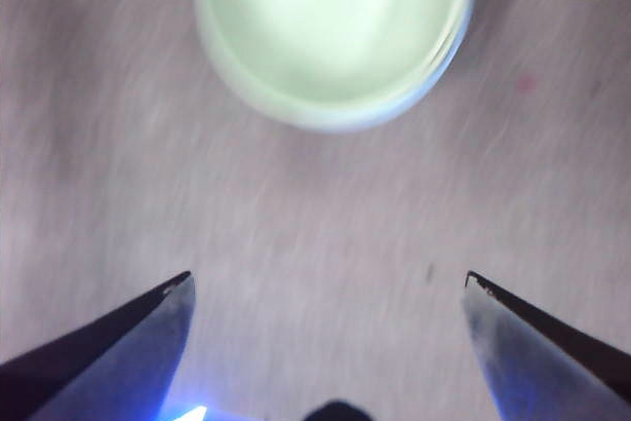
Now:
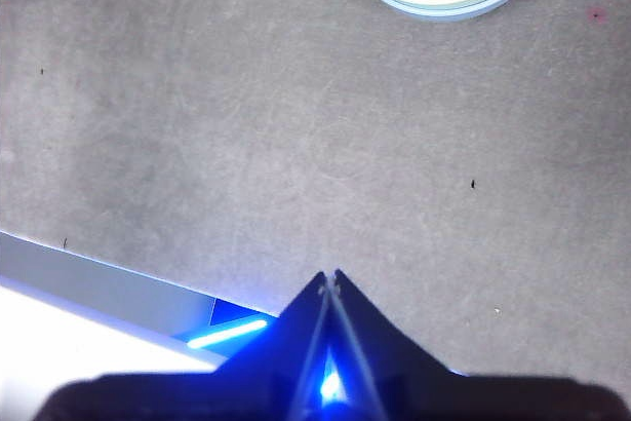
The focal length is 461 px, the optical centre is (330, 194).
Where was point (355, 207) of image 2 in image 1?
[312, 309]
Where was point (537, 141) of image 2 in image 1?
[485, 222]
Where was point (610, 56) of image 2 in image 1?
[547, 126]
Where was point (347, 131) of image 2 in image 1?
[291, 230]
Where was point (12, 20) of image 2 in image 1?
out of view
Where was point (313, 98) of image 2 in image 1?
[252, 198]
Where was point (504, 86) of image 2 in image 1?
[442, 168]
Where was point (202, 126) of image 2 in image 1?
[146, 240]
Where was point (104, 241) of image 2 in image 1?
hidden
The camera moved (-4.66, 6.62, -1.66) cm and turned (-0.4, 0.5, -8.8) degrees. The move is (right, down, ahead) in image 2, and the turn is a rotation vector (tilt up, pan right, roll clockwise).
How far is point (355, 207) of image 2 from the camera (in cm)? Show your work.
Match in image 1: (312, 309)
Lens distortion: small
Corrected for the turn = (312, 309) rotated by (0.4, -0.5, 8.8) degrees = (291, 301)
Parallax in y = 301 − 207 = 94 px
Pixels from centre = 301 − 194 = 107 px
Depth = (focal length × move down − pixels from centre × move ahead) / parallax = (461 × 6.62 − 107 × (-1.66)) / 94 = (3051.82 − (-177.62)) / 94 = 3229.44 / 94 = 34.4 cm
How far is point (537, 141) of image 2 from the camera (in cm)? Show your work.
Match in image 1: (485, 222)
Lens distortion: small
Corrected for the turn = (485, 222) rotated by (0.4, -0.5, 8.8) degrees = (475, 242)
Parallax in y = 242 − 141 = 101 px
Pixels from centre = 242 − 194 = 48 px
Depth = (focal length × move down − pixels from centre × move ahead) / parallax = (461 × 6.62 − 48 × (-1.66)) / 101 = (3051.82 − (-79.68)) / 101 = 3131.5 / 101 = 31.0 cm
